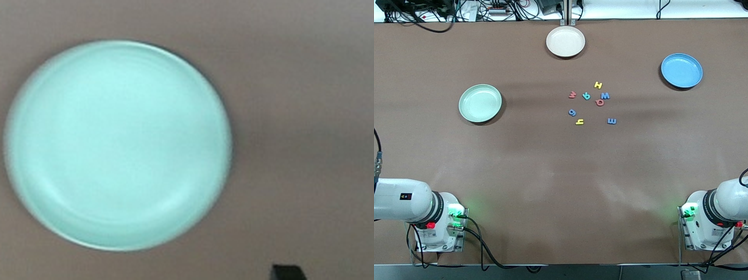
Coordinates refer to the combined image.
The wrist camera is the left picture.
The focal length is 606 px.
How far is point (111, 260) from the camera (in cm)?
59.6
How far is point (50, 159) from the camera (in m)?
0.57
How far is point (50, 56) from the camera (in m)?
0.56
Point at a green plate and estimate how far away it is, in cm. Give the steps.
Pixel: (119, 144)
Opposite edges: (3, 146), (231, 146)
Apparent span = 231 - 3 = 228 px
Real span ≈ 20.6 cm
Depth = focal length × real span / apparent span = 606 × 20.6 / 228 = 54.8 cm
